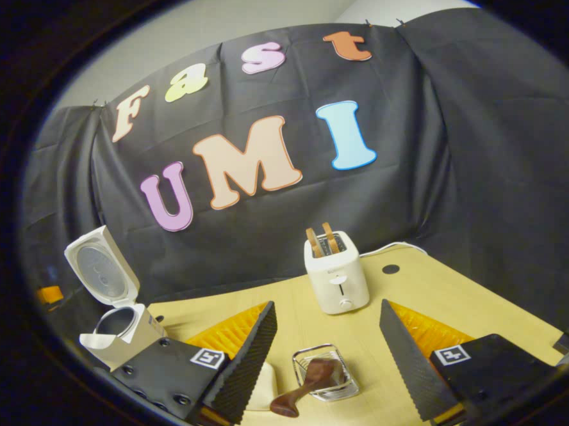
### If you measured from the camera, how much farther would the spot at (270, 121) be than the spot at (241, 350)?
25.5 inches

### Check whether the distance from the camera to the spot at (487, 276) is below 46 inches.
yes

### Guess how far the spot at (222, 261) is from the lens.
30.6 inches

